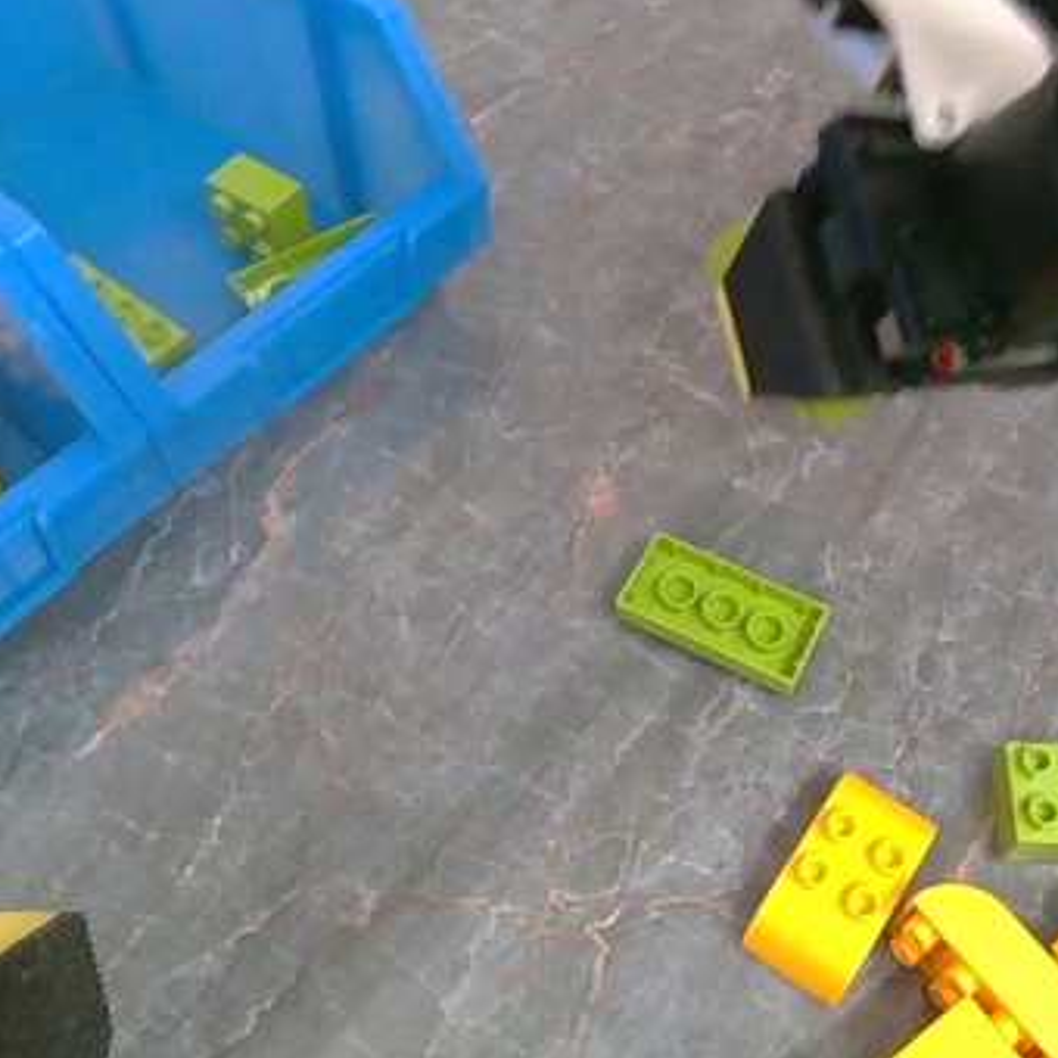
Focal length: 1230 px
the green brick at pixel column 683, row 595 length: 0.064 m
